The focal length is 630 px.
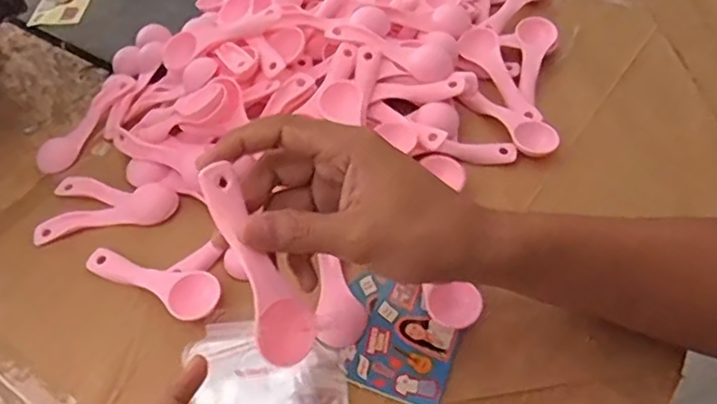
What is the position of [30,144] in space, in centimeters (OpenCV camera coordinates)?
(-29.6, -5.2, 57.3)

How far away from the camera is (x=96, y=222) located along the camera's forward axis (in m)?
0.493

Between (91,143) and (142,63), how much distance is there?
0.102m

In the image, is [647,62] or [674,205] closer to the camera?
[674,205]

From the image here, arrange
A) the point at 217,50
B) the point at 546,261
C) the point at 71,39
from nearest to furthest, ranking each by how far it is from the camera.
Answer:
the point at 546,261 < the point at 217,50 < the point at 71,39

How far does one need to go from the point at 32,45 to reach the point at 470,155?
48.5 cm

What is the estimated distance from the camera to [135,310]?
0.443 metres

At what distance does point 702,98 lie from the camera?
57.0 centimetres

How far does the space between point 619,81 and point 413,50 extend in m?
0.193

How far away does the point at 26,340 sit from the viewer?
43.8cm

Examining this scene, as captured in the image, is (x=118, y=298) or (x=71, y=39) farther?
(x=71, y=39)

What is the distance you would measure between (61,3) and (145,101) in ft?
0.821

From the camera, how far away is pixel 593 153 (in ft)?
1.728

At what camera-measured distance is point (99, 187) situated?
1.707 ft

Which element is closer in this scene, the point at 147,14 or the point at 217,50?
the point at 217,50

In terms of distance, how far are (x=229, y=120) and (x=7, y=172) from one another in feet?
0.711

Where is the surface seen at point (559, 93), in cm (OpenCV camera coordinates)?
(17.7, -9.5, 55.7)

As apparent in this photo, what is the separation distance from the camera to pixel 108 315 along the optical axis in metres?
0.443

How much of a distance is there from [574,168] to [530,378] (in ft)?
0.614

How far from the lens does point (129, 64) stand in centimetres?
61.9

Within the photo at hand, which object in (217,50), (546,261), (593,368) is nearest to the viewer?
(546,261)

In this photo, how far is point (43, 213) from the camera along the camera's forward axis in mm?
514

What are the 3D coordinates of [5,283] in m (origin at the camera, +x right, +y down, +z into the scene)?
(-0.262, 0.061, 0.471)
